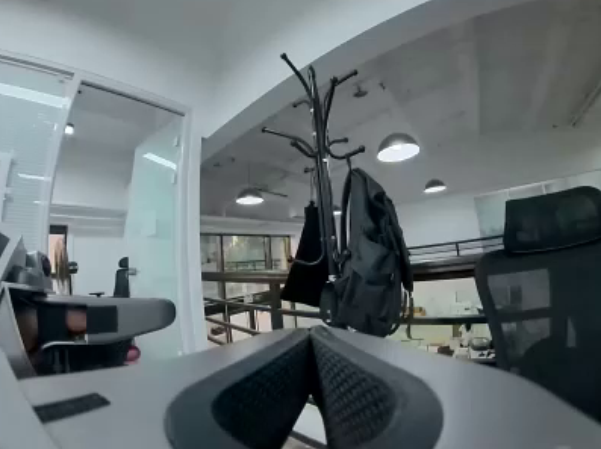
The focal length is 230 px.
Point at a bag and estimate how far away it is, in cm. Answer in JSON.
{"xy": [376, 266], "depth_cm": 46.6}
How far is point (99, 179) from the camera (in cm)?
224.4
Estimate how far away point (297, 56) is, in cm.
124.3
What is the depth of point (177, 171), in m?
1.628
